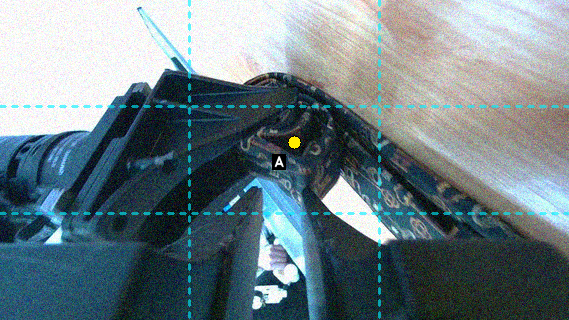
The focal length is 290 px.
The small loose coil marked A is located 2.7 cm from the end effector's fingertips.
